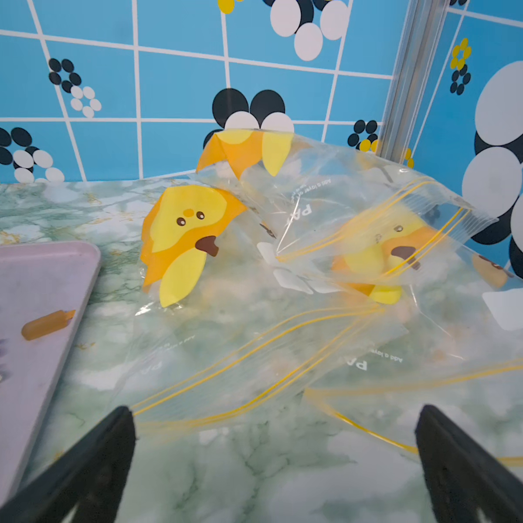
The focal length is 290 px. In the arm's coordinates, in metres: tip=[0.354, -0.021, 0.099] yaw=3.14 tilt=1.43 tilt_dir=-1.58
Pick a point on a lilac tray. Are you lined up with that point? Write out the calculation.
Lilac tray: pixel (28, 280)
Where the gripper would land if lowered straight down: (259, 518)
Error right in the picture ≈ -0.204 m
Error up in the picture ≈ 0.146 m
Picture right, in the arm's axes = (cos(yaw), sin(yaw)) = (cos(3.14), sin(3.14)) = (-1.000, 0.002)
Picture up, in the arm's axes = (-sin(yaw), cos(yaw)) = (-0.002, -1.000)
Move = error right × picture right + error up × picture up = -0.204 × (-1.000, 0.002) + 0.146 × (-0.002, -1.000) = (0.204, -0.146) m
Goal = tip + move = (0.354, -0.021) + (0.204, -0.146) = (0.558, -0.167) m
Length of the move = √(0.204² + (-0.146)²) = 0.251 m
Lined up (within 0.02 m)? 0.251 ≥ 0.02, so no
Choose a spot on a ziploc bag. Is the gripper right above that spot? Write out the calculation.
Ziploc bag: pixel (238, 334)
Where the gripper would land if lowered straight down: (259, 518)
Error right in the picture ≈ -0.019 m
Error up in the picture ≈ 0.106 m
Picture right, in the arm's axes = (cos(yaw), sin(yaw)) = (cos(3.14), sin(3.14)) = (-1.000, 0.002)
Picture up, in the arm's axes = (-sin(yaw), cos(yaw)) = (-0.002, -1.000)
Move = error right × picture right + error up × picture up = -0.019 × (-1.000, 0.002) + 0.106 × (-0.002, -1.000) = (0.019, -0.106) m
Goal = tip + move = (0.354, -0.021) + (0.019, -0.106) = (0.373, -0.127) m
Length of the move = √(0.019² + (-0.106)²) = 0.108 m
Lined up (within 0.02 m)? 0.108 ≥ 0.02, so no
